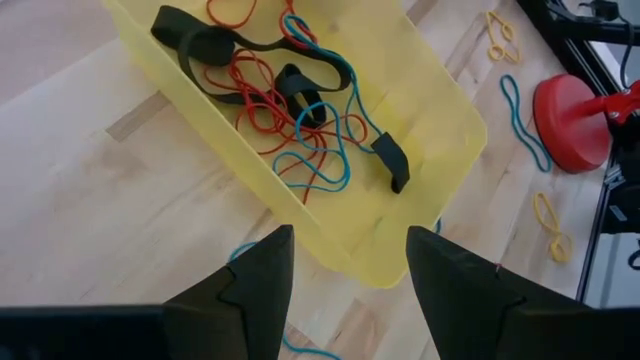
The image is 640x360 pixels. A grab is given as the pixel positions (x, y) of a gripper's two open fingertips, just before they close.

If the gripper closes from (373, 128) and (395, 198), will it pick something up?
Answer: No

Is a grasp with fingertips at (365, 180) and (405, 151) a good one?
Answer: Yes

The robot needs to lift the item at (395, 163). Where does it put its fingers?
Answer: [[360, 181], [406, 146]]

